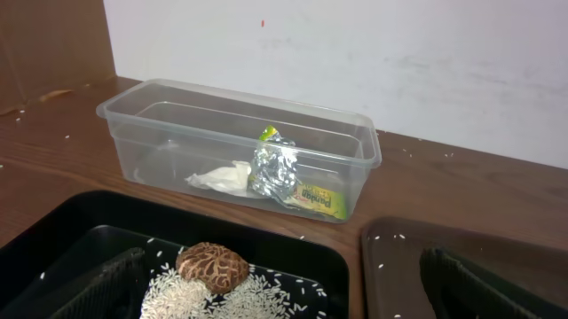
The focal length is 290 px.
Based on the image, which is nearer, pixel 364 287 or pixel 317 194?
pixel 364 287

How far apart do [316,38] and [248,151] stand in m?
0.339

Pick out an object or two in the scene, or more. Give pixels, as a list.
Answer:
- clear tub (240,99)

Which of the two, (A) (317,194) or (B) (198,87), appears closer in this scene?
(A) (317,194)

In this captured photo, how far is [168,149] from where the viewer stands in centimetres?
32.8

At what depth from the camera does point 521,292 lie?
62mm

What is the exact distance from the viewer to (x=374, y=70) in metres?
0.547

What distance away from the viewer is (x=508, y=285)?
6.5cm

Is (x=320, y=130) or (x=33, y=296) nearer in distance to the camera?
(x=33, y=296)

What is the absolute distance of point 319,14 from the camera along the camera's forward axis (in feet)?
1.716

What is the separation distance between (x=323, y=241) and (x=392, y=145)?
12.05 inches

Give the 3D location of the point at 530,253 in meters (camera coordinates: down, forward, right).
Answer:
(0.113, 0.344, 0.294)

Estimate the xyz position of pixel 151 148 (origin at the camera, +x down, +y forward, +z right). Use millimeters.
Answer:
(-14, 331, -156)

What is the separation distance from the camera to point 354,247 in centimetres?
32.2

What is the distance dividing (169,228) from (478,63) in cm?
55.8

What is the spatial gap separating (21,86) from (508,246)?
2.543 ft

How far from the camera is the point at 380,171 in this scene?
1.549 ft

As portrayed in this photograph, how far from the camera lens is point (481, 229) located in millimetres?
381
